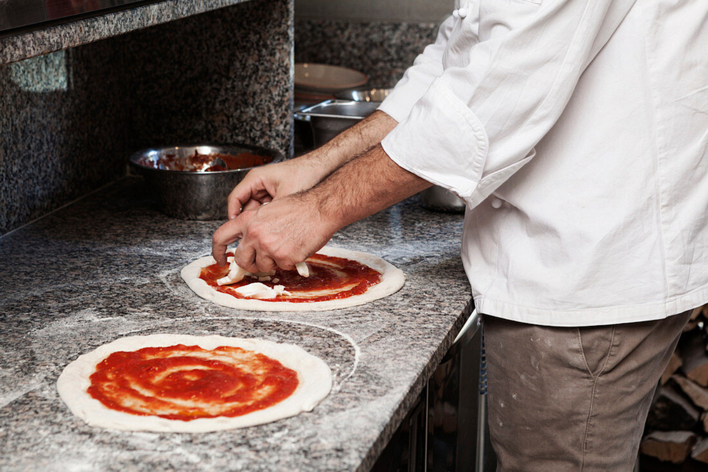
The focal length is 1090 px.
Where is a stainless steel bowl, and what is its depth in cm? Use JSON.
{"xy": [194, 183], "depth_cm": 178.5}
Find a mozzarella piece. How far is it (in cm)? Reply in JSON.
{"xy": [260, 291], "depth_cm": 145.9}
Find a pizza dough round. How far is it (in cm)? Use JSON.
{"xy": [127, 421], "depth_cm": 113.3}
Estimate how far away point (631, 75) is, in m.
1.28
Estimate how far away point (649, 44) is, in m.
1.27
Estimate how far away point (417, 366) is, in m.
1.26
